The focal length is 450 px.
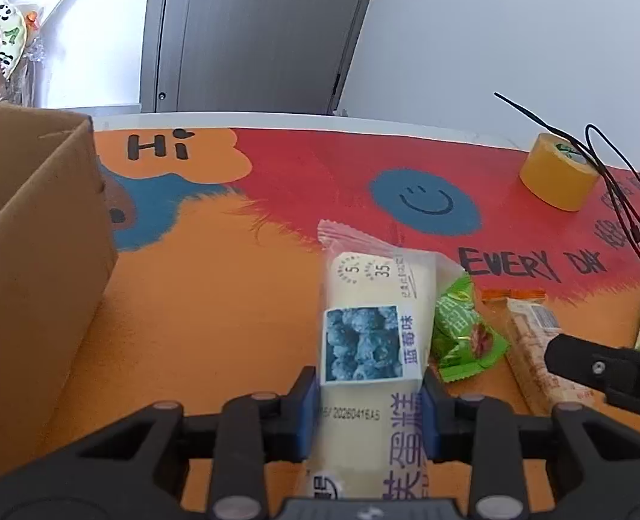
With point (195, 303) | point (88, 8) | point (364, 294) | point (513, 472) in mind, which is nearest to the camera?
point (513, 472)

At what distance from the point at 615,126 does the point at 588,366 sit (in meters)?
0.787

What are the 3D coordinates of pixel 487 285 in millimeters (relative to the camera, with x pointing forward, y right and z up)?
(295, 116, -18)

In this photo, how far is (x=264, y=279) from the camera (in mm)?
258

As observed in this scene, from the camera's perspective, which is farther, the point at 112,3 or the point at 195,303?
the point at 112,3

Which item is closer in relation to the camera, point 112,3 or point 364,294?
point 364,294

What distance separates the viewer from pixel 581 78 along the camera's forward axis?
0.765 meters

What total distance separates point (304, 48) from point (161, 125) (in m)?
1.585

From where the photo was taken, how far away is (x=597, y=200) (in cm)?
45.9

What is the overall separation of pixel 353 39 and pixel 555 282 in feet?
5.715

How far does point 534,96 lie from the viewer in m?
0.899

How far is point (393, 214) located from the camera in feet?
1.093

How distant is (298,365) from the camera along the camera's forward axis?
0.718ft

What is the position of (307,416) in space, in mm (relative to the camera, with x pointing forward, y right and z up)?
(110, -4, -40)

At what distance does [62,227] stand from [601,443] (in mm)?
180

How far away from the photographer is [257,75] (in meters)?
1.782

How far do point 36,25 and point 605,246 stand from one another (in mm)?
1635

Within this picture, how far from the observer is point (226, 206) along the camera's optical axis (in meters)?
0.300

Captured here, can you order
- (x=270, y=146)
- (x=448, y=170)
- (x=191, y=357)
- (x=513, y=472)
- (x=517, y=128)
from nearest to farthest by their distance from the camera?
(x=513, y=472) < (x=191, y=357) < (x=270, y=146) < (x=448, y=170) < (x=517, y=128)

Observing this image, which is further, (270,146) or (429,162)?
(429,162)

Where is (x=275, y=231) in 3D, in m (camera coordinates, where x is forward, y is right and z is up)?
(0.292, -0.029, 0.018)

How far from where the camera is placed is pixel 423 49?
1307 mm

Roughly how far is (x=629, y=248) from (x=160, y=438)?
1.563 feet
